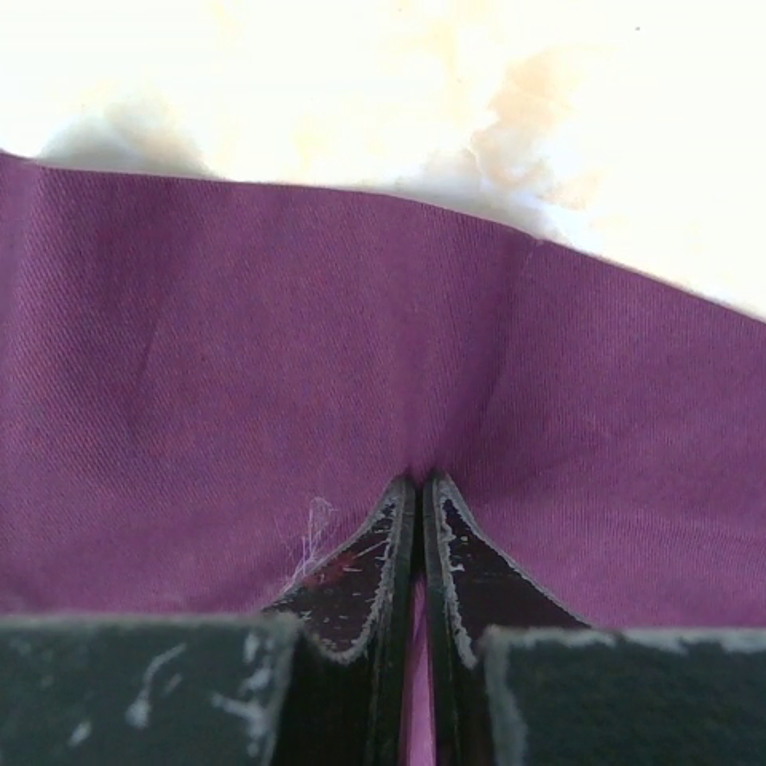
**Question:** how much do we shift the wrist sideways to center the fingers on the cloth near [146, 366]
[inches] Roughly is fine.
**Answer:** For the cloth near [146, 366]: 2in left.

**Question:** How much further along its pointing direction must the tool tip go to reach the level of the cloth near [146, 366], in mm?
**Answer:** 13mm in the pointing direction.

